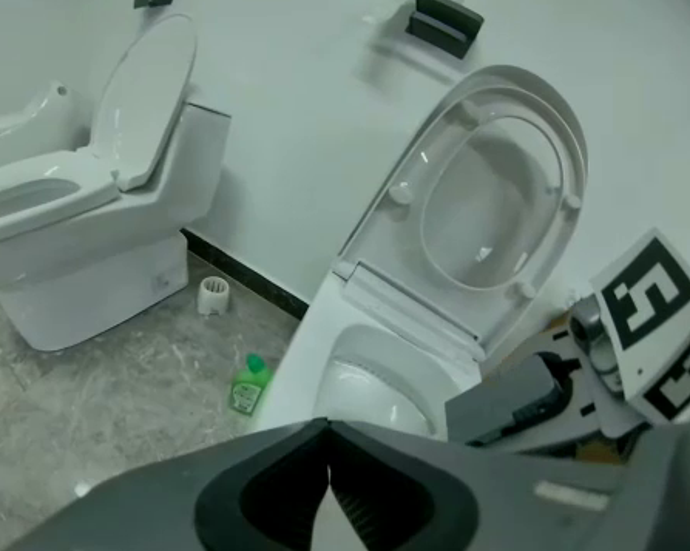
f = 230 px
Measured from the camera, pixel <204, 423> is 0.443m away.
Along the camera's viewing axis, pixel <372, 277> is 0.446m out.
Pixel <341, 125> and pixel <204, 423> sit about 0.894m from each other.
